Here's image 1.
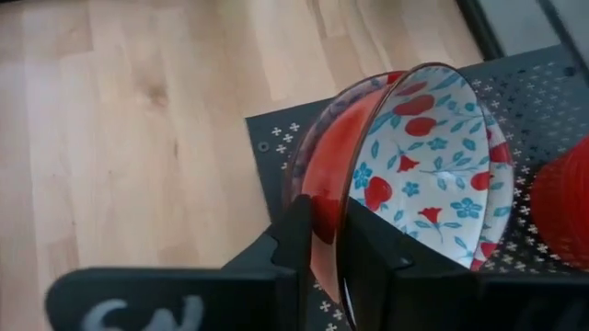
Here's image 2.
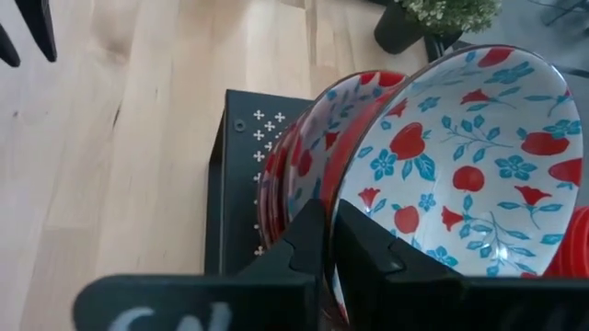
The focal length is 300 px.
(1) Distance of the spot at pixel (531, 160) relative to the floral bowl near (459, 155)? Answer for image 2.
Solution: 0.034 m.
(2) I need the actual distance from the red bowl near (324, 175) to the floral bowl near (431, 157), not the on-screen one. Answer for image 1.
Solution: 0.092 m.
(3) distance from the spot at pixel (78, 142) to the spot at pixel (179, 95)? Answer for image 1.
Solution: 0.150 m.
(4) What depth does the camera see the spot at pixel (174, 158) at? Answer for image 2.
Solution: 0.338 m.
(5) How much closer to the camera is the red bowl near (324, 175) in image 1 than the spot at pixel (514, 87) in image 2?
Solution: 0.028 m.
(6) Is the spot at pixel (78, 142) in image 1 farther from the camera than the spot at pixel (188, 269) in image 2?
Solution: Yes.
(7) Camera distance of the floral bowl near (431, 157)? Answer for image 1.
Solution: 0.167 m.
